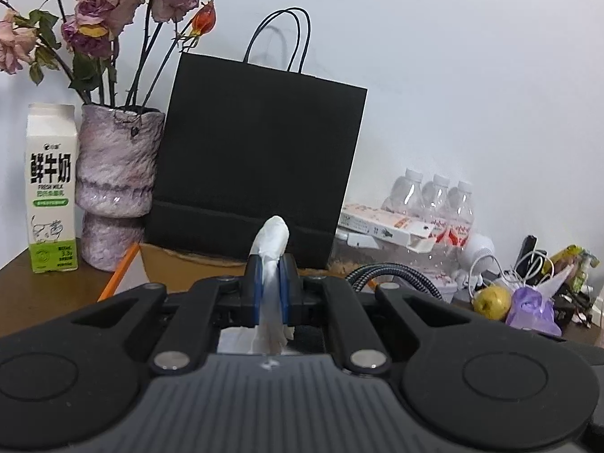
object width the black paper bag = 25.1 centimetres
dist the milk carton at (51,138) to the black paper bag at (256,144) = 27.1 centimetres
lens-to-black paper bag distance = 43.1 centimetres
